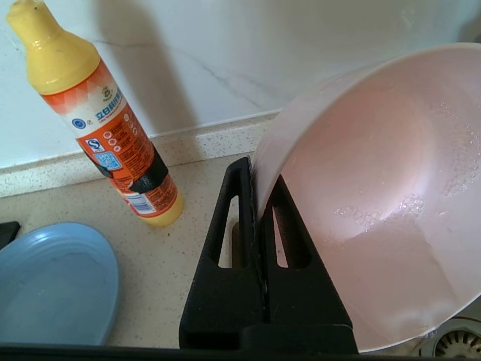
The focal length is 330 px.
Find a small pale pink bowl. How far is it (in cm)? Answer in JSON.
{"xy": [398, 191], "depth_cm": 18.1}
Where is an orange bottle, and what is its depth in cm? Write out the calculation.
Location: (107, 125)
Edges: (70, 129), (120, 90)
Size in pixels = sqrt((120 - 70)^2 + (129 - 90)^2) = 63 px
Real size: about 5.4 cm
Depth = focal length * real size / size in pixels = 330 * 5.4 / 63 = 28.3 cm
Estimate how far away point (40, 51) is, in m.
0.23
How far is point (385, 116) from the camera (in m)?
0.16
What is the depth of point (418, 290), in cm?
16.7
